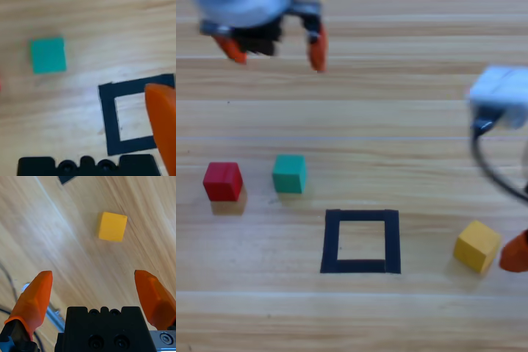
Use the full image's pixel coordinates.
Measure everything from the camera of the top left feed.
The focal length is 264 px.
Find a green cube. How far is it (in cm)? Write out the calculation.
Pixel: (48, 54)
Endpoints: (46, 37), (49, 72)
Span in pixels = sqrt((49 - 46)^2 + (72 - 37)^2) = 35 px
Physical span: about 4.1 cm
Distance = focal length * physical span / span in pixels = 264 * 4.1 / 35 = 30.9 cm
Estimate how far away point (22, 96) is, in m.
0.358
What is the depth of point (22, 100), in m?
0.358
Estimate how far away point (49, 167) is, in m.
0.078
